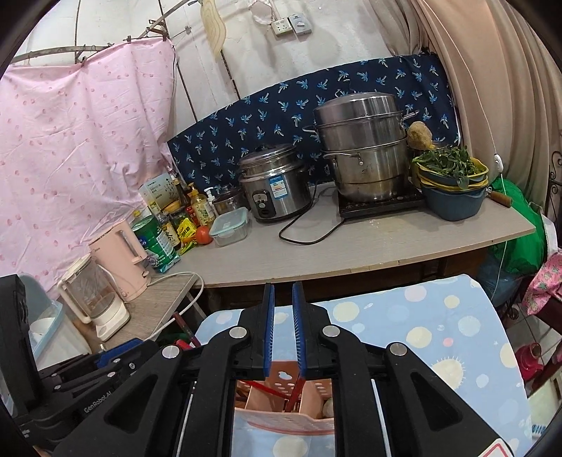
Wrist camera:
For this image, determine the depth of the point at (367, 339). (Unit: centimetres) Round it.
34
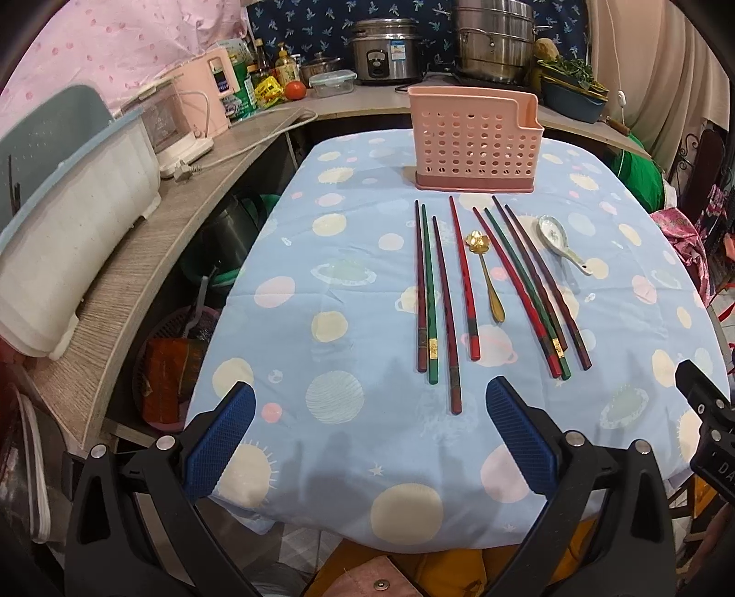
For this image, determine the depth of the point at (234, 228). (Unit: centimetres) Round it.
57
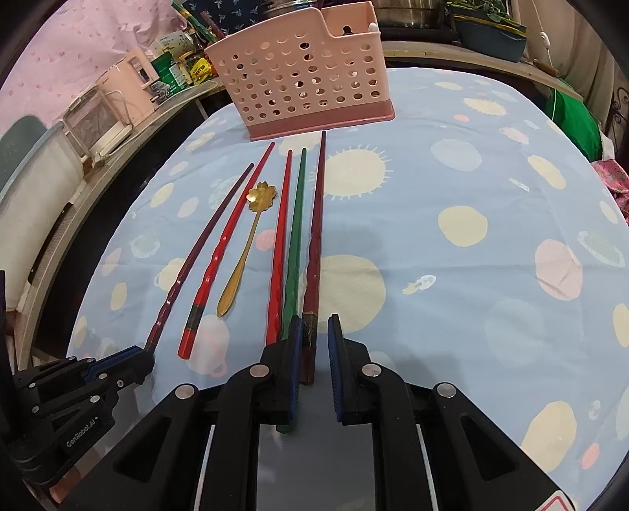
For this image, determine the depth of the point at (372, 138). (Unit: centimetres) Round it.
21
